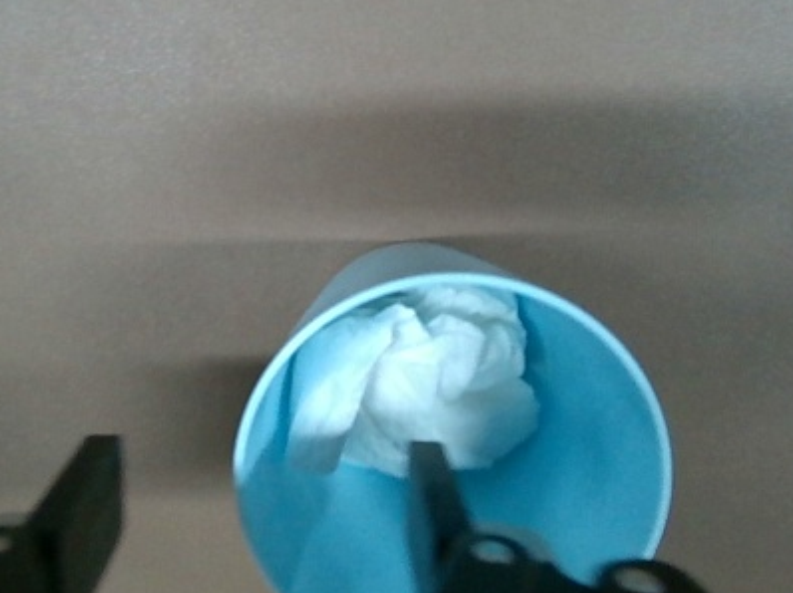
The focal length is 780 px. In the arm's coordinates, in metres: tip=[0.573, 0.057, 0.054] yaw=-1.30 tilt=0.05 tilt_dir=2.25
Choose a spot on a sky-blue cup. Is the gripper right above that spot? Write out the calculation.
Sky-blue cup: at (586, 482)
Spot straight below the gripper: (262, 503)
Offset right in the image ≈ 0.069 m
Offset up in the image ≈ 0.005 m
Image right, in the arm's axes = (cos(yaw), sin(yaw)) = (cos(-1.30), sin(-1.30)) = (0.267, -0.964)
Image up, in the arm's axes = (-sin(yaw), cos(yaw)) = (0.964, 0.267)
Move = offset right × image right + offset up × image up = 0.069 × (0.267, -0.964) + 0.005 × (0.964, 0.267) = (0.023, -0.065) m
New position = tip + move = (0.573, 0.057) + (0.023, -0.065) = (0.596, -0.008) m
Distance to move = √(0.023² + (-0.065)²) = 0.069 m
Lined up (within 0.02 m)? 0.069 ≥ 0.02, so no
